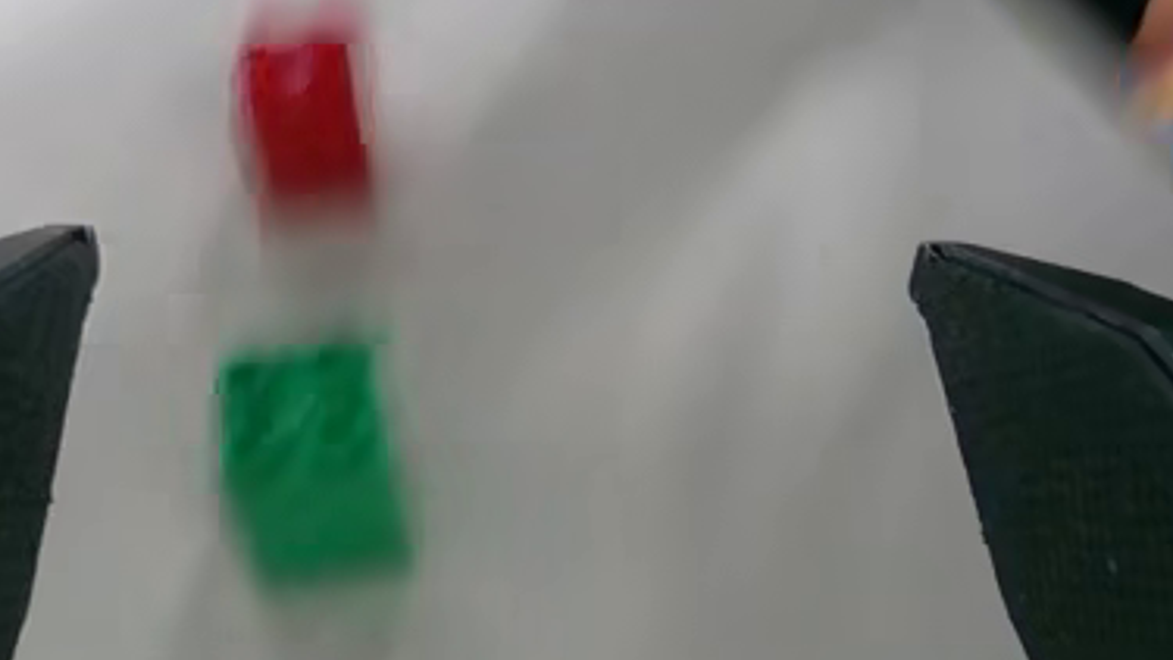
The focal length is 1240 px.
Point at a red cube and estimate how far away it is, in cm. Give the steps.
Location: (304, 117)
Edges: (293, 26), (311, 207)
Size in the image = √((311 − 293)² + (207 − 26)²) = 182 px
Actual size ≈ 4.8 cm
Distance from the camera = focal length × actual size / size in the image = 1240 × 4.8 / 182 = 32.7 cm
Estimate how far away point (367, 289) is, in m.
0.30
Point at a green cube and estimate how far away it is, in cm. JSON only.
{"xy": [311, 473], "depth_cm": 22.2}
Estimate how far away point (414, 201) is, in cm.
32.2
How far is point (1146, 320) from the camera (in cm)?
7.5
